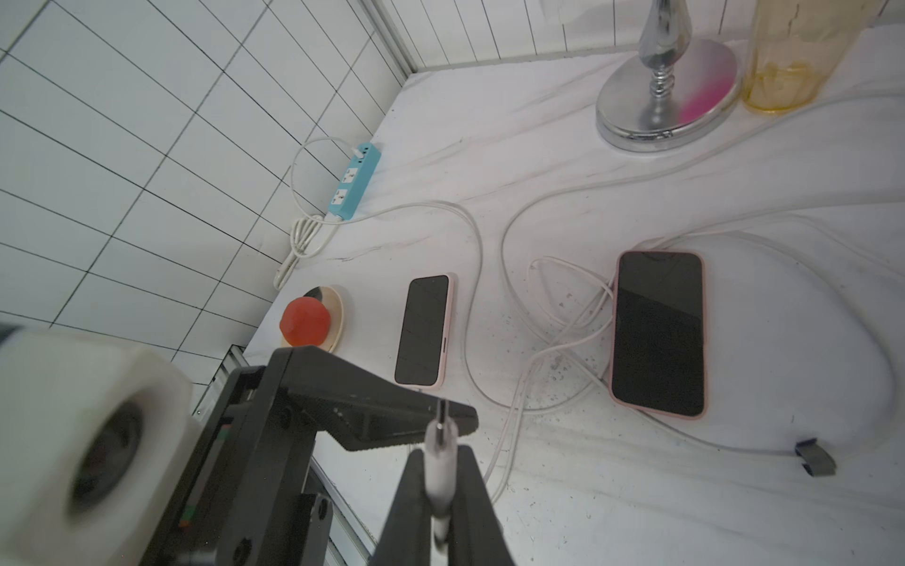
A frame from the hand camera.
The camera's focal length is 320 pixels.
How far is the phone at (658, 332) from where the picture was taken?
approx. 300 mm

The phone at (658, 332), length end to end?
approx. 148 mm

